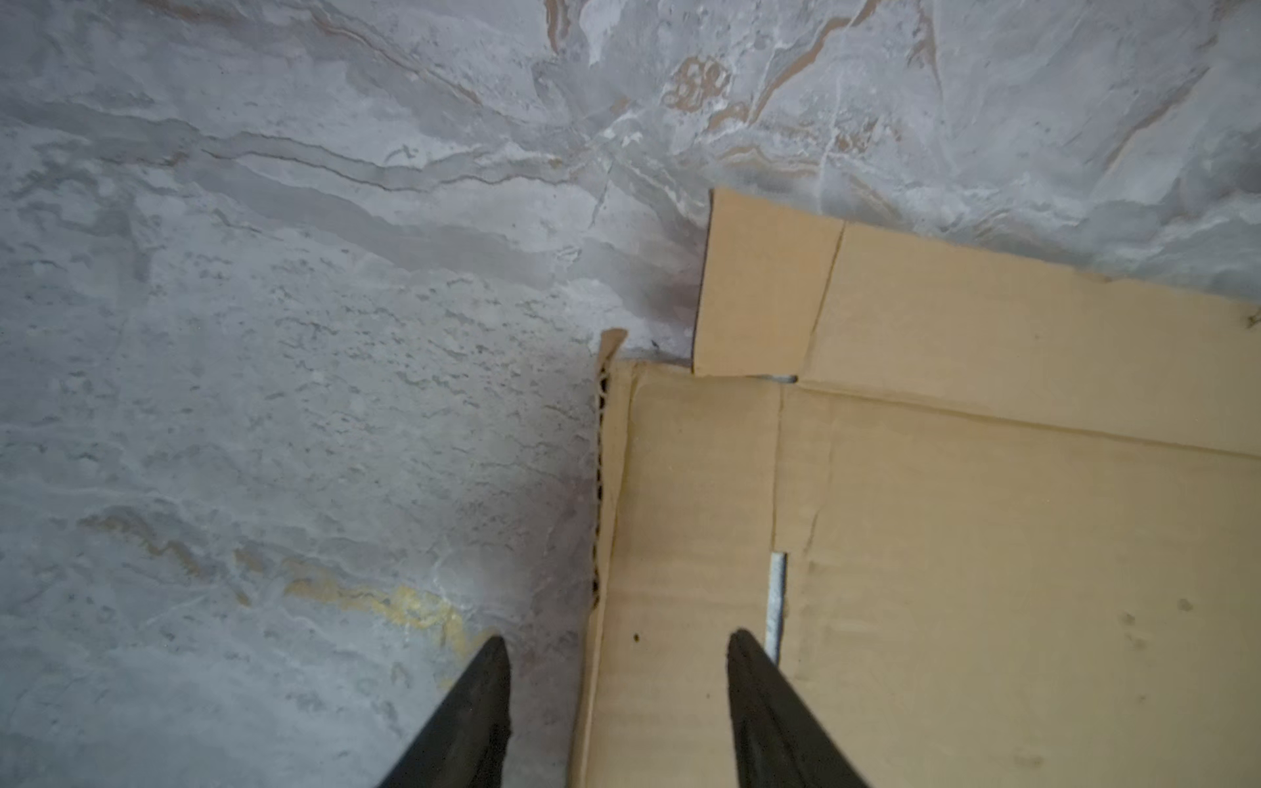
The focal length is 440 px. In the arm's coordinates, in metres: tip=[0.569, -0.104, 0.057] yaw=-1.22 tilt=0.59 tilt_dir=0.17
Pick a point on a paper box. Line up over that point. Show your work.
Paper box: at (957, 546)
Where the gripper would land: (597, 604)
Gap right in the picture ≈ 0.122 m
Gap up in the picture ≈ 0.013 m
Picture right, in the arm's axes = (cos(yaw), sin(yaw)) = (cos(-1.22), sin(-1.22)) = (0.344, -0.939)
Picture up, in the arm's axes = (-sin(yaw), cos(yaw)) = (0.939, 0.344)
Move = gap right · picture right + gap up · picture up = 0.122 · (0.344, -0.939) + 0.013 · (0.939, 0.344) = (0.054, -0.110) m
Goal = tip + move = (0.569, -0.104) + (0.054, -0.110) = (0.623, -0.214) m
Distance to move = √(0.054² + (-0.110)²) = 0.123 m
Lined up before moving (within 0.02 m)? 0.123 ≥ 0.02, so no
